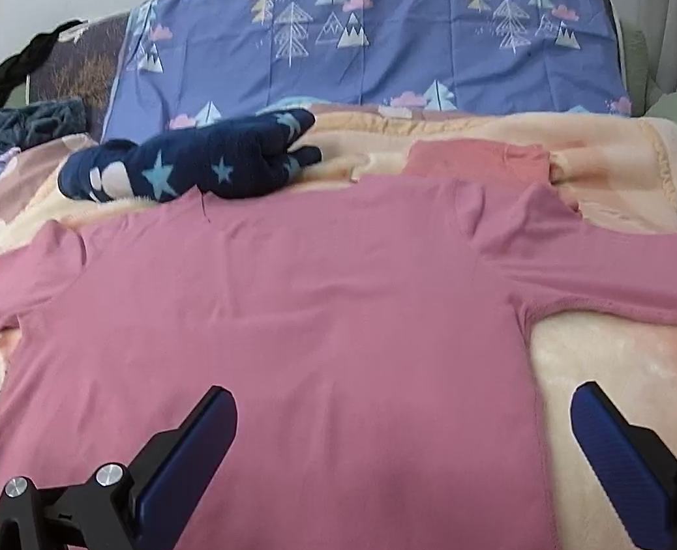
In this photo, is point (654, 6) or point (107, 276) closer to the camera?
point (107, 276)

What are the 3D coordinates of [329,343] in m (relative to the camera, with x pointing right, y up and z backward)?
(-0.006, -0.043, -0.250)

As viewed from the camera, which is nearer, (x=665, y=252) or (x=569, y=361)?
(x=569, y=361)

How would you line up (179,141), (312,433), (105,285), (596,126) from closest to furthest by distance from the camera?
1. (312,433)
2. (105,285)
3. (179,141)
4. (596,126)

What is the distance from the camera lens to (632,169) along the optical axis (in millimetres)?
488

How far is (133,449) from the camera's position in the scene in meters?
0.199

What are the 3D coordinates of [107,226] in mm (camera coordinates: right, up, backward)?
(-267, 53, -402)

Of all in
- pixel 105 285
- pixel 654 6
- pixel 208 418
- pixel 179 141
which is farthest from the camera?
pixel 654 6

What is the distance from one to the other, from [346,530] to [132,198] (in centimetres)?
44.7

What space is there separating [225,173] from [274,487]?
32.7cm

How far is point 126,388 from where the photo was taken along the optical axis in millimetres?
235

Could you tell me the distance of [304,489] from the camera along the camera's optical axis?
17.8cm

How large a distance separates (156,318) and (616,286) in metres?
0.340

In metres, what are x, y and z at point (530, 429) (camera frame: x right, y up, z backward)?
(0.095, -0.080, -0.175)

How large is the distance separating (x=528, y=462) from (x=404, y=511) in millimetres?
65

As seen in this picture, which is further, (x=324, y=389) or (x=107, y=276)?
(x=107, y=276)

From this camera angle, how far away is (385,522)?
15.8 centimetres

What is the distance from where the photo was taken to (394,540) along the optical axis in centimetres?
15.1

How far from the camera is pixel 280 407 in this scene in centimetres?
21.8

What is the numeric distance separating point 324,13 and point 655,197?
2.987 ft

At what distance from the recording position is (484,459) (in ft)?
0.563

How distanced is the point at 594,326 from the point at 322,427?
0.186 meters

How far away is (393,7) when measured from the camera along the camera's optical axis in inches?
35.12
